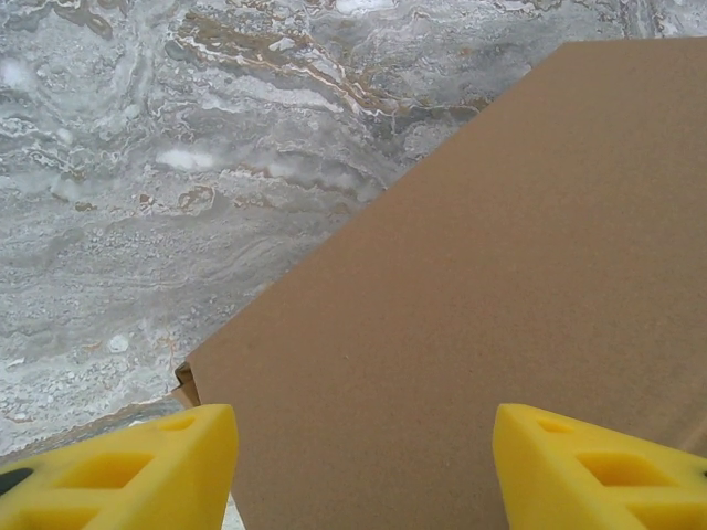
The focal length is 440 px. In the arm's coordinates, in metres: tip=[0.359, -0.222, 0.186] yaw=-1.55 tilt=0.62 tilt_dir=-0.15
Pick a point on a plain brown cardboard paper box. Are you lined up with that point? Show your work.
Plain brown cardboard paper box: pixel (528, 269)
Where the gripper would land if lowered straight down: (343, 392)
Gap right in the image ~ 0.067 m
Gap up in the image ~ 0.045 m
Image right, in the arm's axes = (cos(yaw), sin(yaw)) = (cos(-1.55), sin(-1.55)) = (0.021, -1.000)
Image up, in the arm's axes = (-sin(yaw), cos(yaw)) = (1.000, 0.021)
Move = gap right * image right + gap up * image up = 0.067 * (0.021, -1.000) + 0.045 * (1.000, 0.021) = (0.046, -0.066) m
New position = tip + move = (0.359, -0.222) + (0.046, -0.066) = (0.405, -0.288) m
Length of the move = sqrt(0.046**2 + (-0.066)**2) = 0.080 m
Lined up (within 0.02 m)? 0.080 >= 0.02, so no
